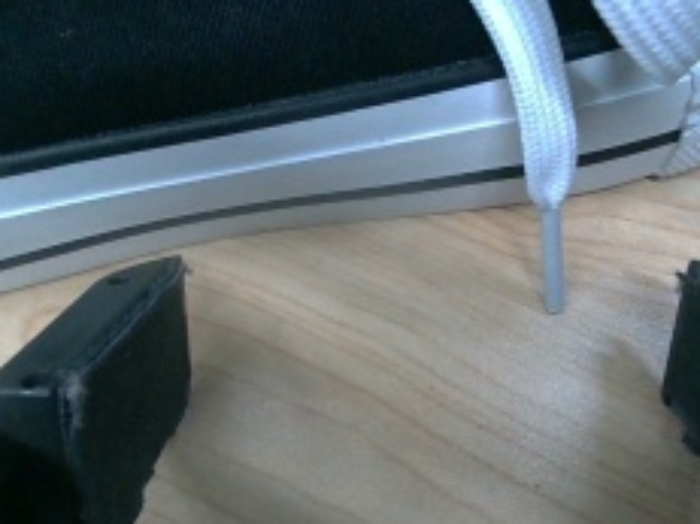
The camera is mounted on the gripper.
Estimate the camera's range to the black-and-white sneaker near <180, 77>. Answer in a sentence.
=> The z-distance from the camera to the black-and-white sneaker near <180, 77> is 0.088 m.
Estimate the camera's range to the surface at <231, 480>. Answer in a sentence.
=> The z-distance from the camera to the surface at <231, 480> is 0.098 m.
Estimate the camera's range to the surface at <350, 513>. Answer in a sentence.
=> The z-distance from the camera to the surface at <350, 513> is 0.095 m.
